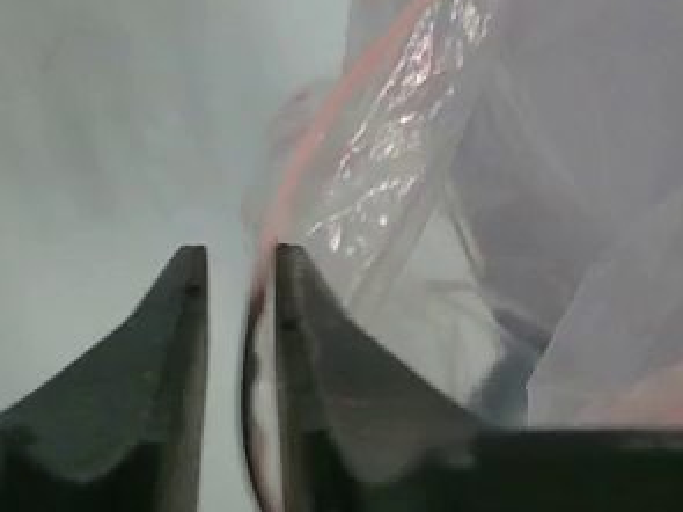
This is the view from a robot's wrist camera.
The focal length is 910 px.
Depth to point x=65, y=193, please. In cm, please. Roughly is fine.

about 40cm

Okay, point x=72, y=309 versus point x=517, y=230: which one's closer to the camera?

point x=72, y=309

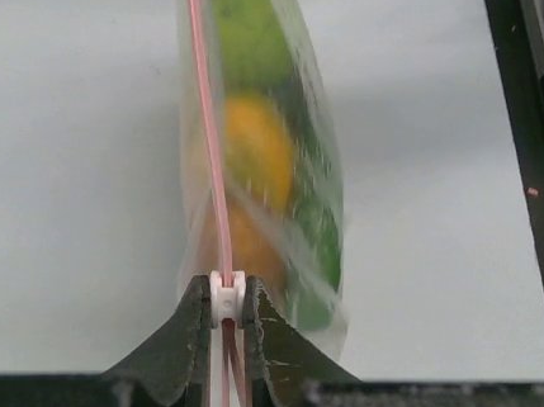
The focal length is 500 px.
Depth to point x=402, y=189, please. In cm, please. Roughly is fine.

about 41cm

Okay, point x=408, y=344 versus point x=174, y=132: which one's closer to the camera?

point x=408, y=344

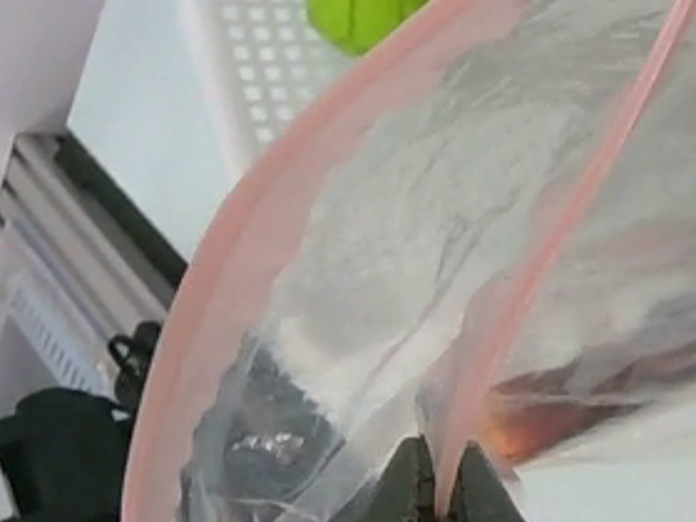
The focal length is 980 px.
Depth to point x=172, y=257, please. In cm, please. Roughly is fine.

about 68cm

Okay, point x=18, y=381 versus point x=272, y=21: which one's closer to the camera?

point x=272, y=21

